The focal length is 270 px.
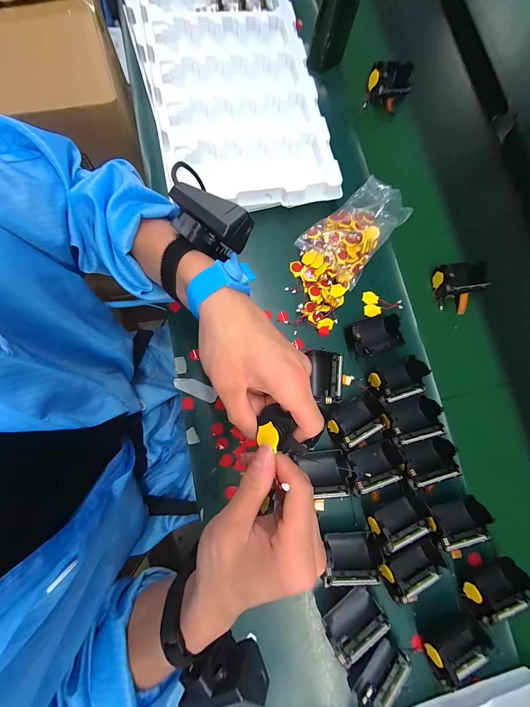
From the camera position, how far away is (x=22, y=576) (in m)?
0.172

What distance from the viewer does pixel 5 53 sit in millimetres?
395

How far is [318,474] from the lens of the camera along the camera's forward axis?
345 millimetres

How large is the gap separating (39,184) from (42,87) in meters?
0.409

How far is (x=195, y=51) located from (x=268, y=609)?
793 millimetres

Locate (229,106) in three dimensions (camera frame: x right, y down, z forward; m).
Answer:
(-0.053, -0.368, 0.397)

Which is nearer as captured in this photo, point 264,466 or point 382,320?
point 264,466

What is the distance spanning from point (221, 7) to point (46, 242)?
0.508 m

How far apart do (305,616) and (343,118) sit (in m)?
0.761

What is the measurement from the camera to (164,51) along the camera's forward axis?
1.328 ft

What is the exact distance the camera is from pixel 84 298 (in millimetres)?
291

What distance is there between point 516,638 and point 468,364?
37.8 cm

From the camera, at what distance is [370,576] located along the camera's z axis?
320mm

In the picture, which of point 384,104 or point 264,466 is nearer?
point 264,466

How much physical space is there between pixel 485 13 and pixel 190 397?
1264 mm

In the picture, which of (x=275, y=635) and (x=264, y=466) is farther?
(x=275, y=635)

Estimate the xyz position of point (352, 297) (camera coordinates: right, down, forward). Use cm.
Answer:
(13.2, -8.5, 40.1)

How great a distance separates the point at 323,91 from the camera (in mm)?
454

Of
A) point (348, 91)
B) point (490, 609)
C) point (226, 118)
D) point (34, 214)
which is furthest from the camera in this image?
point (348, 91)

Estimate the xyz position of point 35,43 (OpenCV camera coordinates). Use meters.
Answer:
(-0.339, -0.460, 0.395)

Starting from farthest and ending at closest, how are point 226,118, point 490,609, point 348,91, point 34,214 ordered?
point 348,91
point 226,118
point 490,609
point 34,214

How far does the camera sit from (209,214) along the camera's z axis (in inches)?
8.31

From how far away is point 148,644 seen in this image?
0.228 m
